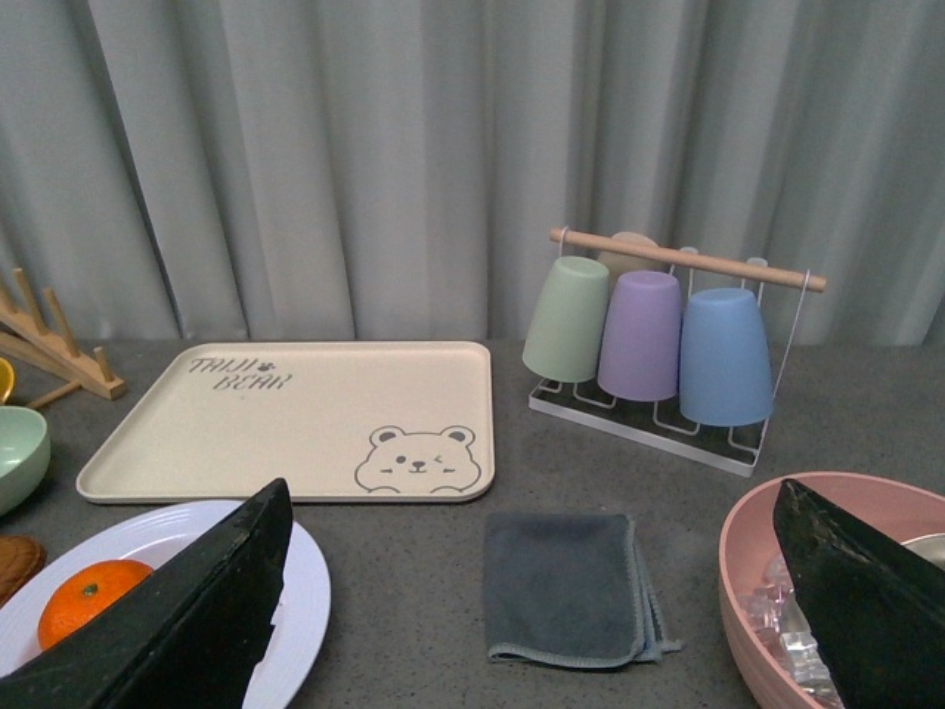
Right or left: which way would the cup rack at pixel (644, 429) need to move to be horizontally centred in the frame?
Left

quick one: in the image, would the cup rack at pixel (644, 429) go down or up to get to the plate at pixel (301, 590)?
Down

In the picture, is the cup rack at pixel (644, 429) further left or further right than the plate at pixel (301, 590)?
Right

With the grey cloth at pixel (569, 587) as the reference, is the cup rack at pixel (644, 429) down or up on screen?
Up

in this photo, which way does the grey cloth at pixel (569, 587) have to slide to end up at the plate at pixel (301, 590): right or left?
Left

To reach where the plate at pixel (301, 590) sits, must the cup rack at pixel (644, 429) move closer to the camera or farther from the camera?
Closer

